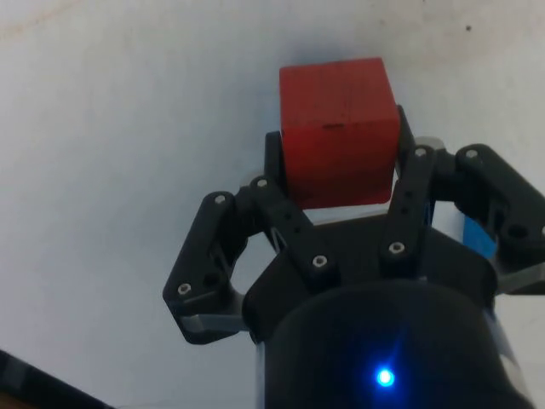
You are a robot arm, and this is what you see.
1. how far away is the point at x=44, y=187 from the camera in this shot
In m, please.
0.388 metres
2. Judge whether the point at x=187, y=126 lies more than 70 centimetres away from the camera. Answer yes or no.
No
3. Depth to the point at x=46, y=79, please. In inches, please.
12.5 inches
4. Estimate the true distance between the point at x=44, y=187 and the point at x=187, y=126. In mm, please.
129 millimetres
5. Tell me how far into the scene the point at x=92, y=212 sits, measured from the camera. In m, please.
0.408 metres
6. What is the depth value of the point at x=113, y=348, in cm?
57.7 centimetres
